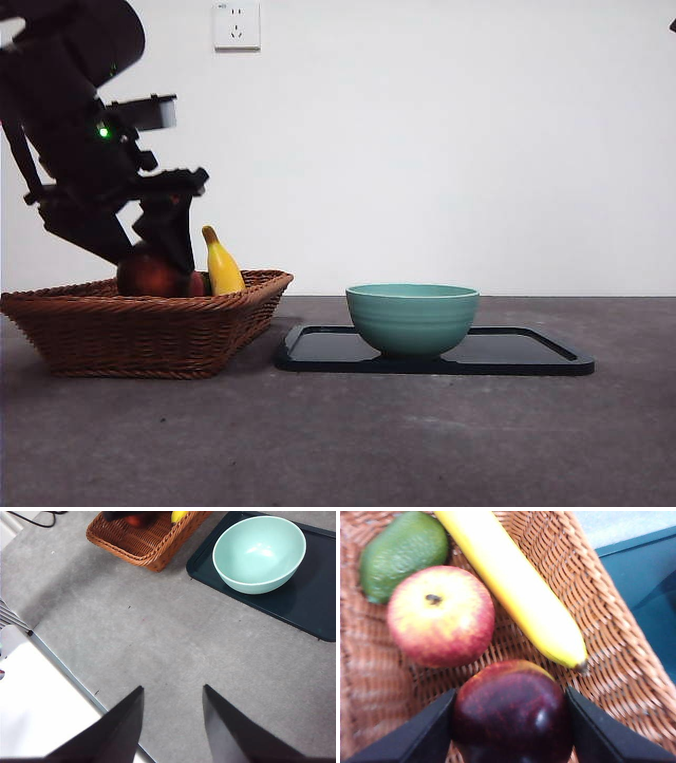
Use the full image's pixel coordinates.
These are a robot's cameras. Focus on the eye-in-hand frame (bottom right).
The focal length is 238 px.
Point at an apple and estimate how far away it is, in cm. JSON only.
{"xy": [440, 615], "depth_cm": 14.2}
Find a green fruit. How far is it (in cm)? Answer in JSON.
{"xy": [403, 553], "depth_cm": 17.6}
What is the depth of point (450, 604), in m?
0.144
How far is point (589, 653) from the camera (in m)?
0.186
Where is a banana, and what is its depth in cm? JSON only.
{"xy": [516, 589], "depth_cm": 17.9}
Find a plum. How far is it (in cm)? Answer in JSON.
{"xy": [512, 712], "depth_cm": 9.6}
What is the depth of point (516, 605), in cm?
17.9
